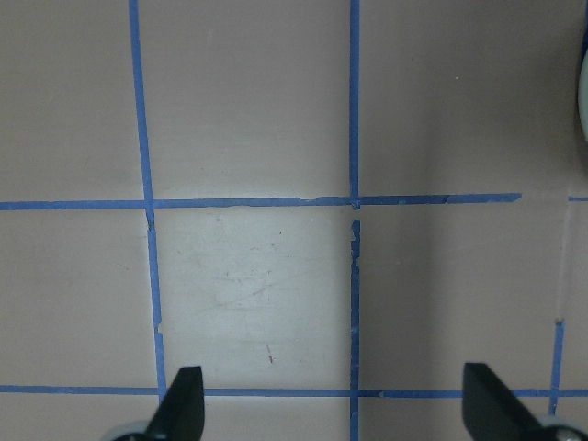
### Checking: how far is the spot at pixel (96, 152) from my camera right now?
About 0.446m

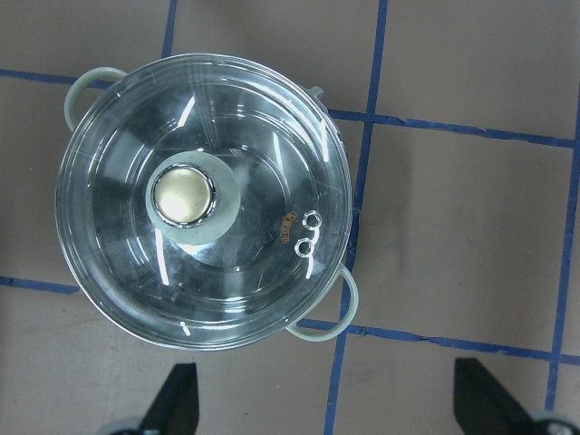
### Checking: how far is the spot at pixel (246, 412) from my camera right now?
About 0.466m

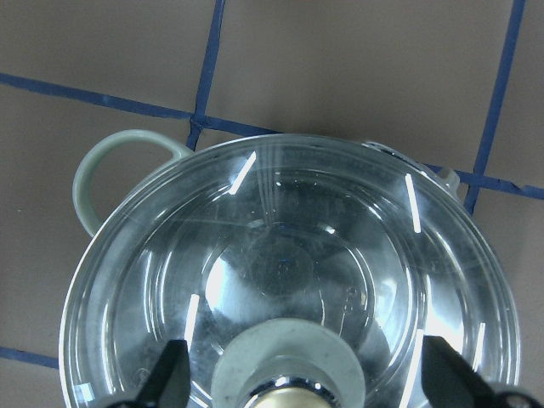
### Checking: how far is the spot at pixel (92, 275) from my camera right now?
About 0.200m

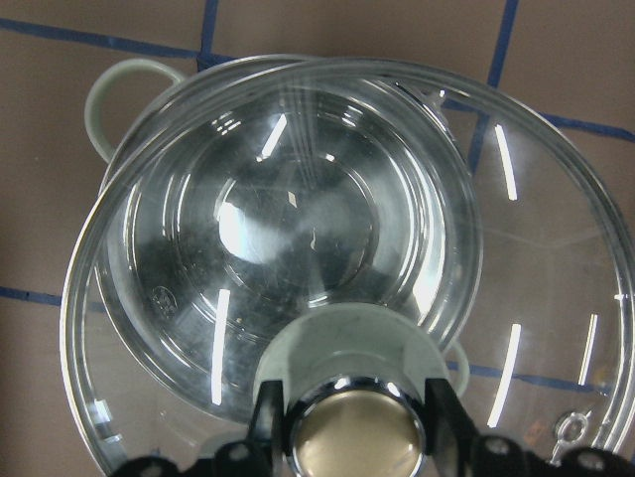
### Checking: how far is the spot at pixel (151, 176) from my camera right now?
About 0.208m

